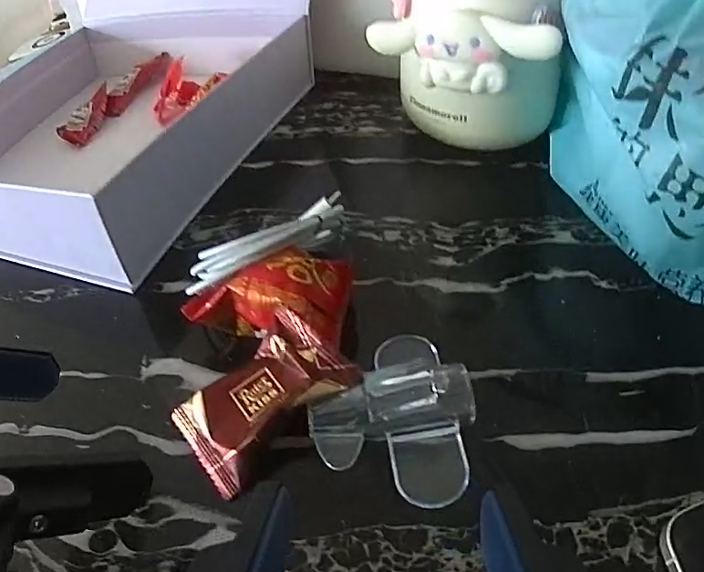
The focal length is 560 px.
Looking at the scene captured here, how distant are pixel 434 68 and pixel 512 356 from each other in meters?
0.152

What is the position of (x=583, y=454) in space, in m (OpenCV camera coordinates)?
(0.087, 0.062, 0.191)

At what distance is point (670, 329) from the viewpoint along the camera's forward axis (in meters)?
0.229

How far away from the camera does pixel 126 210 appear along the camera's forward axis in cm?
24.7

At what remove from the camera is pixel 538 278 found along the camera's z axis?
0.254 meters

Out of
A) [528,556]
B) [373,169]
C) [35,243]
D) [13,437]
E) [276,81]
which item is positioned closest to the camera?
[528,556]

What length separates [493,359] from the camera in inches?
8.80

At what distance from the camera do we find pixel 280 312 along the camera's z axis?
0.214 m

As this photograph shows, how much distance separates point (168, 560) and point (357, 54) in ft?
1.160

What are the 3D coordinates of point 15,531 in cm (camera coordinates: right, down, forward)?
(-7.0, 4.7, 9.1)

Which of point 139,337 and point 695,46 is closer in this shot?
point 695,46

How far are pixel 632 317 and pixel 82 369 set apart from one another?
9.99 inches

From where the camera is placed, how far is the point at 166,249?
28.3cm

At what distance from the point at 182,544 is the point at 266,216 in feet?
0.575

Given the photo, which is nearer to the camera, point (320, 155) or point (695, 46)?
point (695, 46)

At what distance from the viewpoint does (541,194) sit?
300 mm

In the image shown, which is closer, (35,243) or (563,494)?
(563,494)

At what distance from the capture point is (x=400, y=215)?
29.1cm

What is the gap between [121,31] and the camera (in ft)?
1.375

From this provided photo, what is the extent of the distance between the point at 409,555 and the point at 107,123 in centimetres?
37.1

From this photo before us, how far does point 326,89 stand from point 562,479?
0.319 meters

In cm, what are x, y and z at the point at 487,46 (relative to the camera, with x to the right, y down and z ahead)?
(6.4, -12.0, 25.3)

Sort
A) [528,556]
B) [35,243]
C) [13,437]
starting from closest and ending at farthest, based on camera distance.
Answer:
[528,556] < [13,437] < [35,243]
